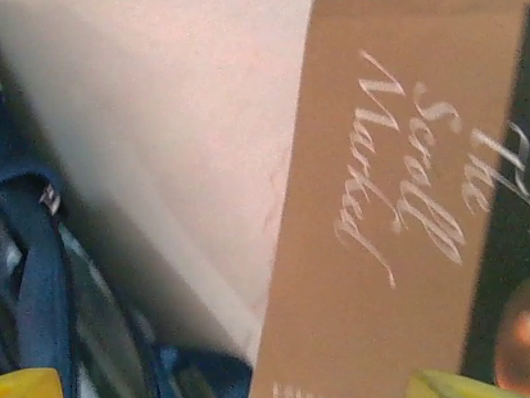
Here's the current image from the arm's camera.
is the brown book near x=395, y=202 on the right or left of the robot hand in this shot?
right
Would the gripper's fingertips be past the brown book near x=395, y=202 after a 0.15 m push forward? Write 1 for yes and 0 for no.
1
